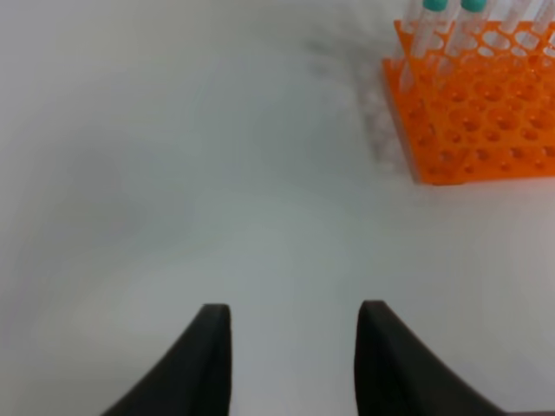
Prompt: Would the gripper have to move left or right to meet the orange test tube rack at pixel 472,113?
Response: For alignment with the orange test tube rack at pixel 472,113, the direction of travel is right.

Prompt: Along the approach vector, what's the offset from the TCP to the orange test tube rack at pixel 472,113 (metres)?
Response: The axial distance from the jaws to the orange test tube rack at pixel 472,113 is 0.385 m.

